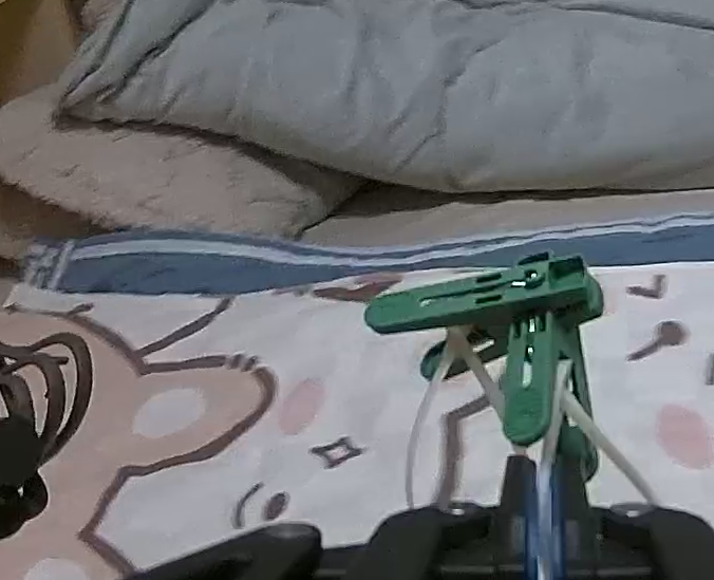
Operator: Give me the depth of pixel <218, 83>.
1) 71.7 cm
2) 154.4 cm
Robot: 1
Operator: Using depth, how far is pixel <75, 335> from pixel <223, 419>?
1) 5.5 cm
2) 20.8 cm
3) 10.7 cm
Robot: 2
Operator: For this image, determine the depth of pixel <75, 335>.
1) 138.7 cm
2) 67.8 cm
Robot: 2
